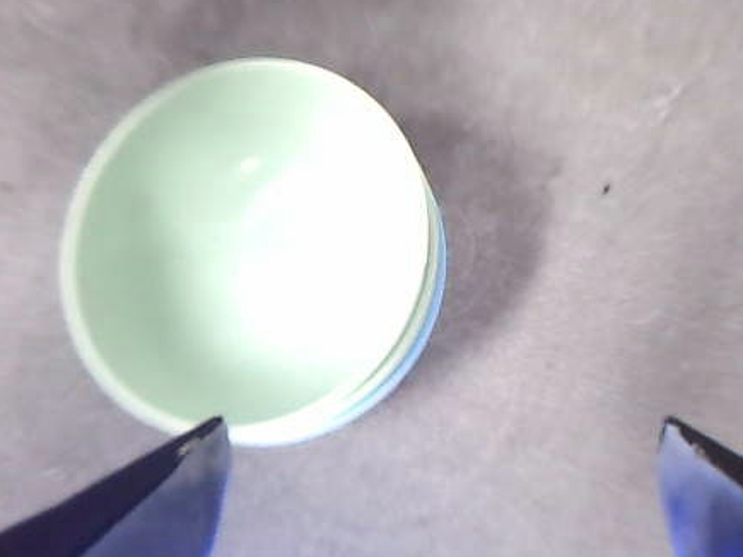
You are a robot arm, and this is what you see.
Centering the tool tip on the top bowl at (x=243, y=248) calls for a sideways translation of 9.1 centimeters to the left.
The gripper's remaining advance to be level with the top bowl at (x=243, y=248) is 21.7 centimeters.
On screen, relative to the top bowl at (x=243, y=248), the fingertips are lower.
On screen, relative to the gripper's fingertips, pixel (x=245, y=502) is lower.
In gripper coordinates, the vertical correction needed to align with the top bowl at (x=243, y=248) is 3.7 centimeters down.
